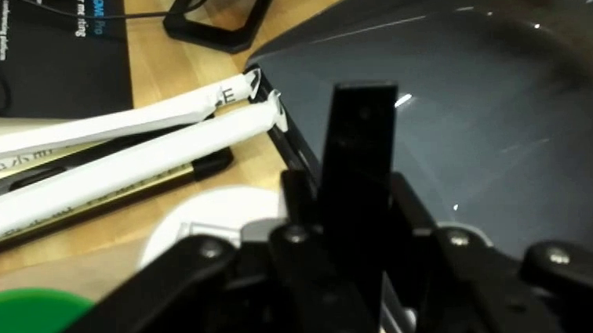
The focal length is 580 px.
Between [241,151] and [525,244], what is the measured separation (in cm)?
16.2

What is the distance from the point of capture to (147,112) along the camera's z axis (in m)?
0.312

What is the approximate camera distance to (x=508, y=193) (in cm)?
32.7

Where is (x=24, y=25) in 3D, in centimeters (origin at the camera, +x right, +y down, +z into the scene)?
(-17.7, -9.2, 35.7)

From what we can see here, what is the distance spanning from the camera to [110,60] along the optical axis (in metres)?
0.367

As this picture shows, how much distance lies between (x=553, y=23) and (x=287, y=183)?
28.4cm

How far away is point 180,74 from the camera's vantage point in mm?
373

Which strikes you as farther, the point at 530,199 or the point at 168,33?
the point at 168,33

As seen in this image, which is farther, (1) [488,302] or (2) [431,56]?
(2) [431,56]

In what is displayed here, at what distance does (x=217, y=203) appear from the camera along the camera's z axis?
0.226 m

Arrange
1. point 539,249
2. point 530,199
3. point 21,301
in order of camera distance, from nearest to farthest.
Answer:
point 539,249
point 21,301
point 530,199

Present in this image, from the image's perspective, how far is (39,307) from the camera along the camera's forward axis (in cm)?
24.4

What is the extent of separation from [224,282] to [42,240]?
0.760 feet

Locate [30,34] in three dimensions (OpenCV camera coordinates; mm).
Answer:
(-172, -85, 355)

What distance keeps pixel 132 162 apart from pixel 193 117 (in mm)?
43

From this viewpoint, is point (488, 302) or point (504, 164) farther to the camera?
point (504, 164)

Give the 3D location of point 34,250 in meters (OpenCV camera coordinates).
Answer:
(-0.143, 0.046, 0.304)

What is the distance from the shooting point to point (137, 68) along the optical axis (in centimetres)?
37.4

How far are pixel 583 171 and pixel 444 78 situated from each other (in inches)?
3.66

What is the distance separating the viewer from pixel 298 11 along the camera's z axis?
1.325 ft

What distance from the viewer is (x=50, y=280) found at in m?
0.295

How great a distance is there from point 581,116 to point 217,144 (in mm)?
216

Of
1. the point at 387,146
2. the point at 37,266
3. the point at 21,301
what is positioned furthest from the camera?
the point at 37,266
